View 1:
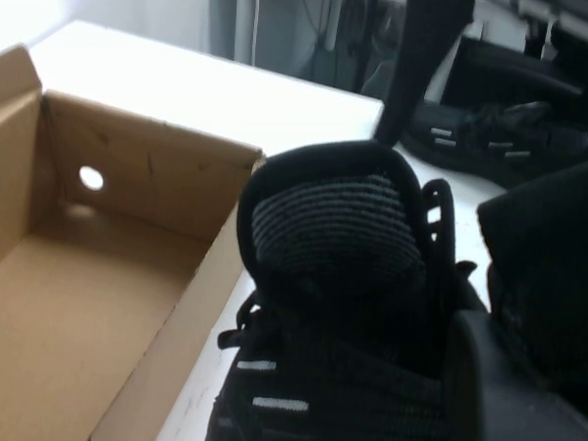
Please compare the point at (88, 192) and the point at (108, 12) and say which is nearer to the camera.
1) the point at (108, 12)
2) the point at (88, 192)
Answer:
2
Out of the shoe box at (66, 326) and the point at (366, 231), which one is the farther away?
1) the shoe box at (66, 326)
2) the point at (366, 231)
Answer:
1
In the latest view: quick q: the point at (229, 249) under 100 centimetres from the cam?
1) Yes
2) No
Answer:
1
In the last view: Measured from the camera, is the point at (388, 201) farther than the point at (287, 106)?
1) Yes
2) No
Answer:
2
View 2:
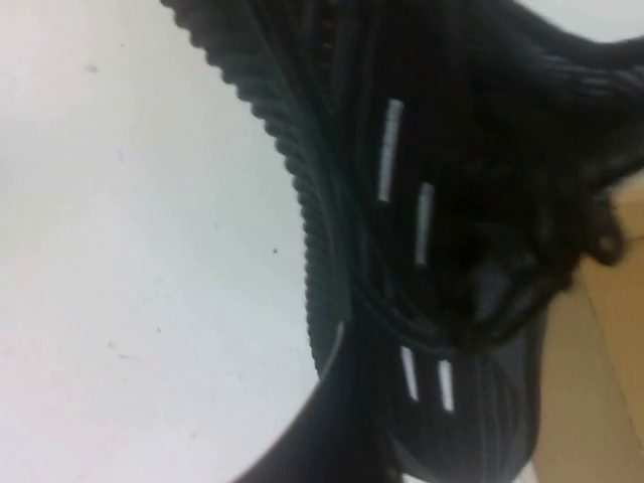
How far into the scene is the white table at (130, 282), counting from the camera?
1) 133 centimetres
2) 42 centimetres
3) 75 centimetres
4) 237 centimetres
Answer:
2
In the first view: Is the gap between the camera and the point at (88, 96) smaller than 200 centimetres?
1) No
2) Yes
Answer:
2
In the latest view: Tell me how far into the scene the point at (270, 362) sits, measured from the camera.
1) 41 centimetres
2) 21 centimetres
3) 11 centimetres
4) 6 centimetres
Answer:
1
